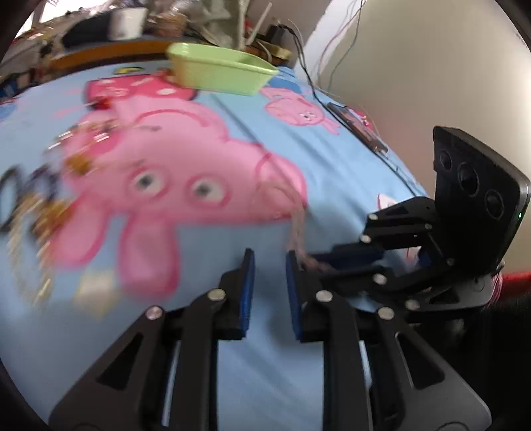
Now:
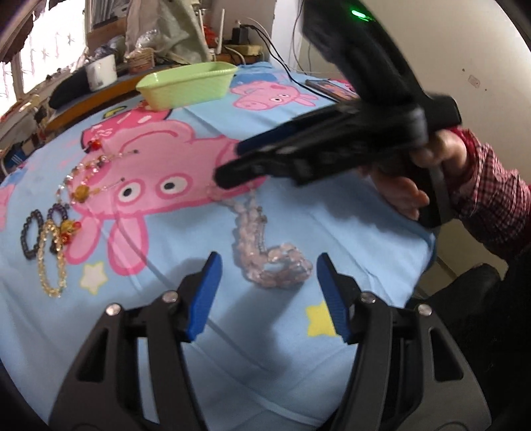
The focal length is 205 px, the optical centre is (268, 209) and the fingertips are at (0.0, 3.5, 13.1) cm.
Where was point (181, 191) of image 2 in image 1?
[218, 203]
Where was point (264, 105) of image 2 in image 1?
[294, 120]
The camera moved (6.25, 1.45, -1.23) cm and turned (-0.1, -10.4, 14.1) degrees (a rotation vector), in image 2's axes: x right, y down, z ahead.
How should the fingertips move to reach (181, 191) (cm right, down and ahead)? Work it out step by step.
In image 1: (218, 203)
Lens distortion: too large to triangulate
Estimated depth ≈ 16.0 cm
Right of the camera ≈ -7.3 cm
Down from the camera ≈ -1.5 cm
From the fingertips = (right, down, depth) − fingertips = (-7.3, -1.5, 16.0) − (0.0, 3.5, 13.1) = (-7.3, -5.0, 2.9) cm
Between the fingers? no
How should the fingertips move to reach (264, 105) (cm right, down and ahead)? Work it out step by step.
In image 1: (294, 120)
Lens distortion: small
With the camera's turn undone = (294, 120) rotated by (0.1, 10.4, -14.1) degrees = (309, 108)
Parallax in x = 309 − 264 = 45 px
Pixels from centre = 309 − 268 = 41 px
Depth = (focal length × move right − pixels from centre × move ahead) ÷ parallax = (205 × 6.25 − 41 × (-1.23)) ÷ 45 = (1281.25 − (-50.43)) ÷ 45 = 1331.68 ÷ 45 = 29.6 cm
Right of the camera ≈ -0.8 cm
Down from the camera ≈ -16.5 cm
From the fingertips = (right, down, depth) − fingertips = (-0.8, -16.5, 29.6) − (0.0, 3.5, 13.1) = (-0.8, -20.0, 16.5) cm
Between the fingers? no
